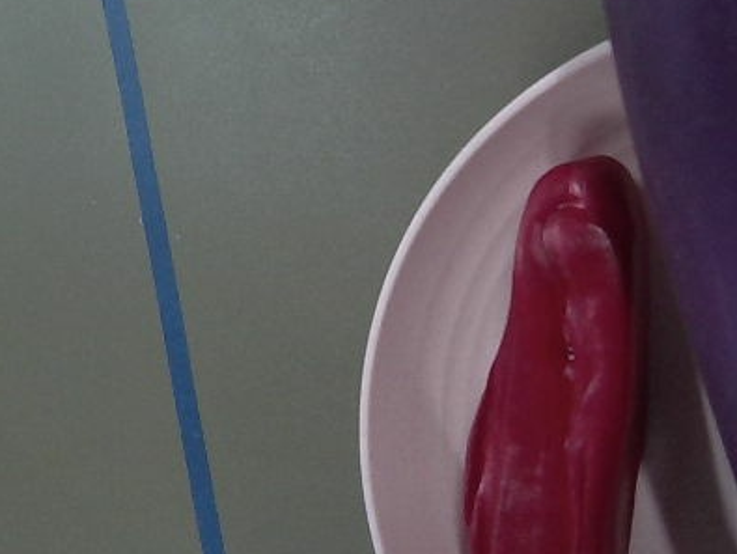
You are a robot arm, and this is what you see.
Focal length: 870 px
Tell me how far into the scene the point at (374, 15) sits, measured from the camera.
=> 25.1 centimeters
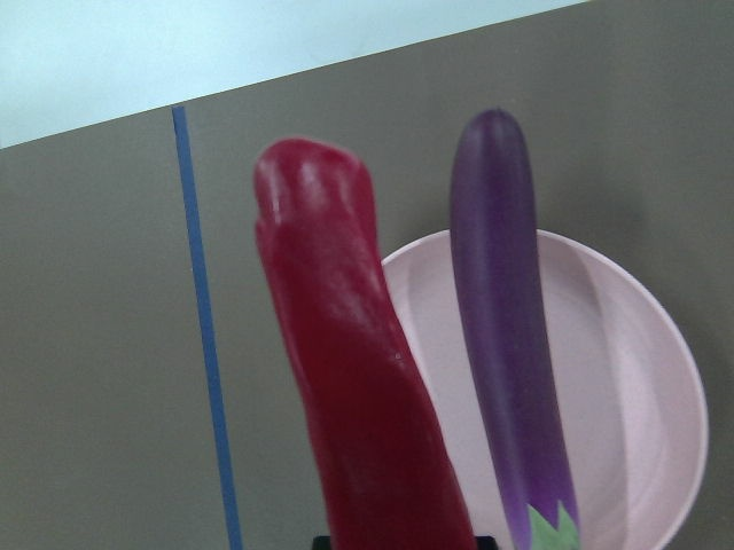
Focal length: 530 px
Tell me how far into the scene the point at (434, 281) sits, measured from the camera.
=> 31.6 centimeters
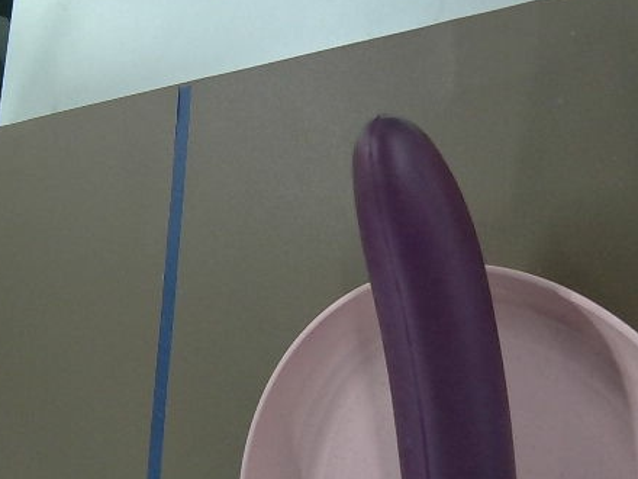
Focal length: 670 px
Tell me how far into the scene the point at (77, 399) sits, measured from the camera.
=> 42.2 centimeters
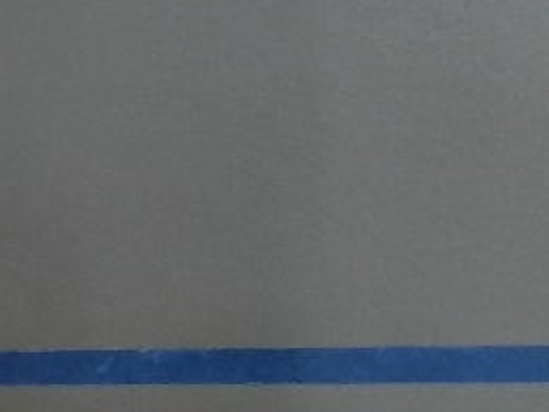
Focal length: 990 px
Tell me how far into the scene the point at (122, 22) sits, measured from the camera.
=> 27.9 centimeters
